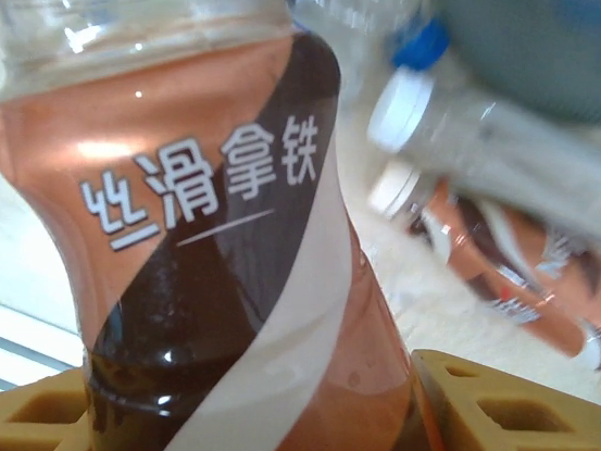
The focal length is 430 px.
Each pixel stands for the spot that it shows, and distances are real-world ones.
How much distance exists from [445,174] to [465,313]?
0.105m

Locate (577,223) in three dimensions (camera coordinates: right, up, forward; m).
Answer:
(0.144, 0.001, 0.224)

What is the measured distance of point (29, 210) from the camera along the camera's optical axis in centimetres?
25.9

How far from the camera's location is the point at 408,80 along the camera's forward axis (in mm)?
210

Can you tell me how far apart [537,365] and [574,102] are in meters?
0.177

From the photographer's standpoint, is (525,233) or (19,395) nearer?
(19,395)

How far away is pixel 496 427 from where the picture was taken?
6.2 centimetres

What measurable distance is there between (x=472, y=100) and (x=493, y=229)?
6.8 cm

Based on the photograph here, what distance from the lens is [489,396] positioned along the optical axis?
0.072m

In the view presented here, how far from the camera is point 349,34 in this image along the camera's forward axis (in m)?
0.249

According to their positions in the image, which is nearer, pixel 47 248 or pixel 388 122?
pixel 388 122

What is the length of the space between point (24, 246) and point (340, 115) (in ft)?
0.701

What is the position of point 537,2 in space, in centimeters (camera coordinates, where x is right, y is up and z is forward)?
(9.6, 9.1, 17.3)

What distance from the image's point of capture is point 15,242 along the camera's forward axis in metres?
0.263

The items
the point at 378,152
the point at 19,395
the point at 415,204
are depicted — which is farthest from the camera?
the point at 378,152

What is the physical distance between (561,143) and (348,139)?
0.366 feet

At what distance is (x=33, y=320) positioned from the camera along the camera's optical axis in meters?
0.272

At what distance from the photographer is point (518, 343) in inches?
11.41

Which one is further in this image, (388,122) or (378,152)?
(378,152)

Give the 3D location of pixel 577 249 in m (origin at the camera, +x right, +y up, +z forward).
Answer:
(0.144, -0.012, 0.226)

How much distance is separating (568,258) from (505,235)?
0.108ft

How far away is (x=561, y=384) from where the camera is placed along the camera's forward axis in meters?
0.297

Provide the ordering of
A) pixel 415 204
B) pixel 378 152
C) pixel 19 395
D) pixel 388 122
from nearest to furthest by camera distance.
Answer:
pixel 19 395
pixel 388 122
pixel 415 204
pixel 378 152
